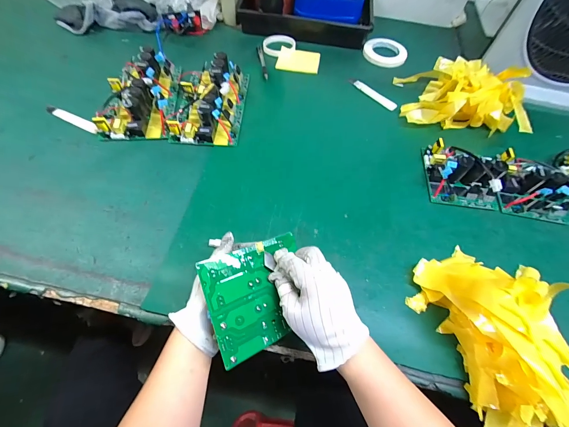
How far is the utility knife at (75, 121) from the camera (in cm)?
56.3
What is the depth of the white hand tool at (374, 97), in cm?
65.6
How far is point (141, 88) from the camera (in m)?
0.549
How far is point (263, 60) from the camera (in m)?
0.691
